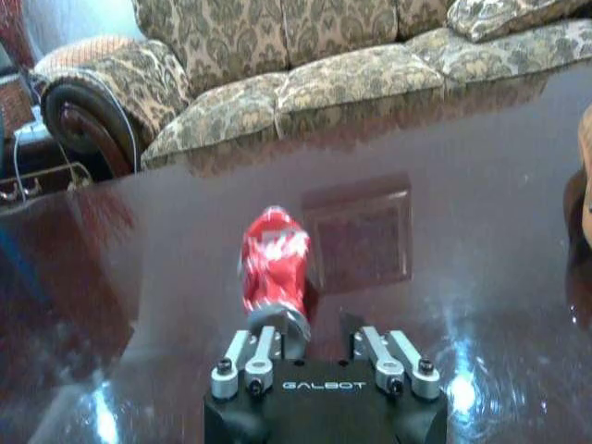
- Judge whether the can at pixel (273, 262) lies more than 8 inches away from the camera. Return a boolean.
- True
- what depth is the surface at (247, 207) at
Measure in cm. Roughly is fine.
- 47 centimeters.
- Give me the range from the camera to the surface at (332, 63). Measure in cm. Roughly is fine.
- 127 centimeters.
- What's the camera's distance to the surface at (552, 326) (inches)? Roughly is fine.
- 9 inches.
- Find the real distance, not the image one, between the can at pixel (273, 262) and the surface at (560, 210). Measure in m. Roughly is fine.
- 0.31 meters.
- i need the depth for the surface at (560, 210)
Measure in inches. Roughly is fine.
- 12 inches.
